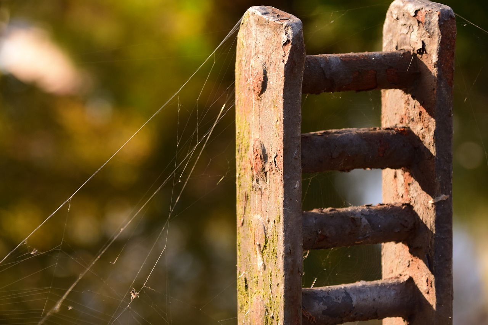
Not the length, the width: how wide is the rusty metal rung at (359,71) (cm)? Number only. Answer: 2.0
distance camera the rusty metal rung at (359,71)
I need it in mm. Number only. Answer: 360
